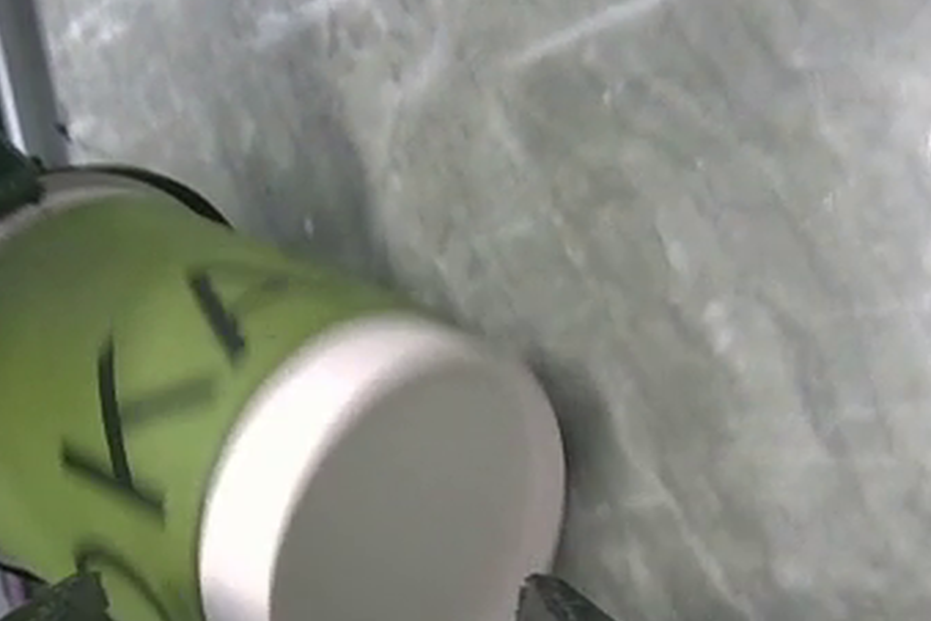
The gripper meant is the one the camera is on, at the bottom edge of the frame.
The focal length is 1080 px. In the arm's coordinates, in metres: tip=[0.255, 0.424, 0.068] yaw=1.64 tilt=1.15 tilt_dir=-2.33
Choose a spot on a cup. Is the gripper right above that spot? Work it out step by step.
Cup: pixel (306, 482)
Spot straight below the gripper: (315, 594)
Offset right in the picture ≈ 0.006 m
Offset up in the picture ≈ 0.017 m
Picture right, in the arm's axes = (cos(yaw), sin(yaw)) = (cos(1.64), sin(1.64)) = (-0.069, 0.998)
Picture up, in the arm's axes = (-sin(yaw), cos(yaw)) = (-0.998, -0.069)
Move = offset right * picture right + offset up * picture up = 0.006 * (-0.069, 0.998) + 0.017 * (-0.998, -0.069) = (-0.017, 0.005) m
Goal = tip + move = (0.255, 0.424) + (-0.017, 0.005) = (0.238, 0.429) m
Length of the move = sqrt((-0.017)^2 + 0.005^2) = 0.018 m
Lined up (within 0.02 m)? 0.018 < 0.02, so yes
